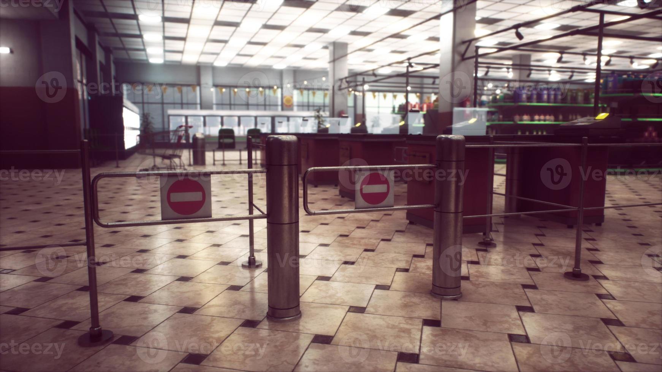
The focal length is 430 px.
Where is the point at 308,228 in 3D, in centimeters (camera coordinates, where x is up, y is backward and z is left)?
(-41, -407, 22)

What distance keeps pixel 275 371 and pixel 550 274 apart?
1995 mm

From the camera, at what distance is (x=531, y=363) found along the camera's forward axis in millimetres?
1688

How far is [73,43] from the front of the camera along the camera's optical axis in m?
9.47

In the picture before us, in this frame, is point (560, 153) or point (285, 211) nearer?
point (285, 211)

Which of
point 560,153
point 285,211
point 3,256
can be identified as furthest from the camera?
point 560,153

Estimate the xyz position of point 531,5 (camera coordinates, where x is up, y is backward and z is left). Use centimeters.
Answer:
(392, -929, -435)

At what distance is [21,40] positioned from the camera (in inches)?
350

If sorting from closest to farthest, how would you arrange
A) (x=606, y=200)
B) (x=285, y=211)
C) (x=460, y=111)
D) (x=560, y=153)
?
(x=285, y=211) → (x=560, y=153) → (x=606, y=200) → (x=460, y=111)

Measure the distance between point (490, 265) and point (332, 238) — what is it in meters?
1.33

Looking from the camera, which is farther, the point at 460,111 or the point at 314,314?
the point at 460,111

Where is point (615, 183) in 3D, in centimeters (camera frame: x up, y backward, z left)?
(4, -764, -507)

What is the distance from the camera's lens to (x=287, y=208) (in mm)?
1950

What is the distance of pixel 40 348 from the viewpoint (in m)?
1.80

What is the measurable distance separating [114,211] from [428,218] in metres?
3.51

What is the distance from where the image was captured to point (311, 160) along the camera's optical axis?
6918 millimetres

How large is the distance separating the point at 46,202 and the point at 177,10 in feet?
20.1

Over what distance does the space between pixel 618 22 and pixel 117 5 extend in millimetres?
9785

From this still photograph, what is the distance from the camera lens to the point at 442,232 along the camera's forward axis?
227 cm

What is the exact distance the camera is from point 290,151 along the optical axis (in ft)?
6.29

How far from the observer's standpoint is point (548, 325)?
2027mm

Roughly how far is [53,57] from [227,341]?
961 centimetres

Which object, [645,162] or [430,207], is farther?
[645,162]
